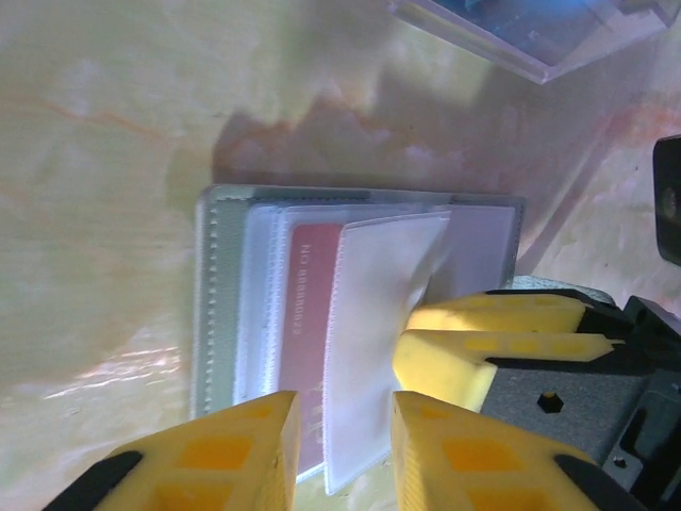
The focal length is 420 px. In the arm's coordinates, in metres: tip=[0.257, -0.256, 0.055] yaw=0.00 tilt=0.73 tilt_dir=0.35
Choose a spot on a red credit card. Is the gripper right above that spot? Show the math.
Red credit card: pixel (309, 287)
Spot straight below the gripper: (272, 334)
Offset right in the image ≈ 0.012 m
Offset up in the image ≈ 0.012 m
Image right, in the arm's axes = (cos(yaw), sin(yaw)) = (cos(0.00), sin(0.00)) = (1.000, 0.000)
Image up, in the arm's axes = (-sin(yaw), cos(yaw)) = (0.000, 1.000)
Move = offset right × image right + offset up × image up = 0.012 × (1.000, 0.000) + 0.012 × (0.000, 1.000) = (0.012, 0.012) m
Target = tip + move = (0.257, -0.256) + (0.012, 0.012) = (0.269, -0.244) m
Distance to move = √(0.012² + 0.012²) = 0.017 m
Lined up (within 0.02 m)? 0.017 < 0.02, so yes
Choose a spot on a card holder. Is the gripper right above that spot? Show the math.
Card holder: pixel (218, 298)
Spot straight below the gripper: (272, 334)
Offset right in the image ≈ -0.014 m
Offset up in the image ≈ 0.013 m
Image right, in the arm's axes = (cos(yaw), sin(yaw)) = (cos(0.00), sin(0.00)) = (1.000, 0.000)
Image up, in the arm's axes = (-sin(yaw), cos(yaw)) = (0.000, 1.000)
Move = offset right × image right + offset up × image up = -0.014 × (1.000, 0.000) + 0.013 × (0.000, 1.000) = (-0.014, 0.013) m
Target = tip + move = (0.257, -0.256) + (-0.014, 0.013) = (0.243, -0.243) m
Distance to move = √((-0.014)² + 0.013²) = 0.019 m
Lined up (within 0.02 m)? 0.019 < 0.02, so yes
